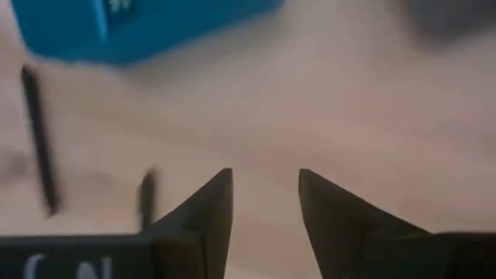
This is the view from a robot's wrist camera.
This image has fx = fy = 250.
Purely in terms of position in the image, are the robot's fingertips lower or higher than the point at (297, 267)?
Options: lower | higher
higher
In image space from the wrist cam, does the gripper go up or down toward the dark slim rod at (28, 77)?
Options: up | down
up
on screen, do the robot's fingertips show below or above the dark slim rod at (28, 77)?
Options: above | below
below
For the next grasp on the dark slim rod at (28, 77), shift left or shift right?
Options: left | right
left
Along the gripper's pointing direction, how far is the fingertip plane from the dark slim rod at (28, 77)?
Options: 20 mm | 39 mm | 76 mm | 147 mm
147 mm
